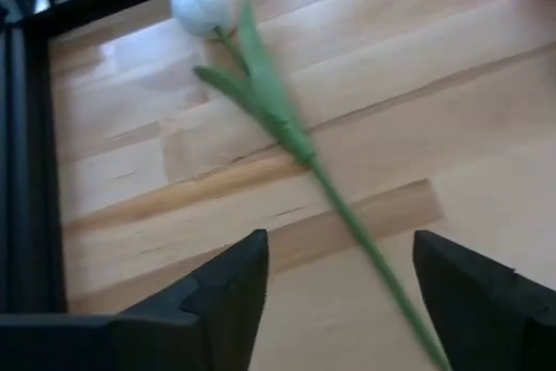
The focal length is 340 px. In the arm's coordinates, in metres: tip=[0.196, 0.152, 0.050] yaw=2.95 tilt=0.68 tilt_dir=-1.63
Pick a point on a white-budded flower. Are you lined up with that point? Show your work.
White-budded flower: at (277, 117)
Where the gripper would land, going straight down: (346, 263)
Offset right in the image ≈ -0.034 m
Offset up in the image ≈ 0.077 m
Image right, in the arm's axes = (cos(yaw), sin(yaw)) = (cos(2.95), sin(2.95)) = (-0.982, 0.190)
Image up, in the arm's axes = (-sin(yaw), cos(yaw)) = (-0.190, -0.982)
Move = offset right · image right + offset up · image up = -0.034 · (-0.982, 0.190) + 0.077 · (-0.190, -0.982) = (0.019, -0.082) m
Goal = tip + move = (0.196, 0.152) + (0.019, -0.082) = (0.215, 0.070) m
Distance to move = √(0.019² + (-0.082)²) = 0.084 m
Lined up (within 0.02 m)? 0.084 ≥ 0.02, so no
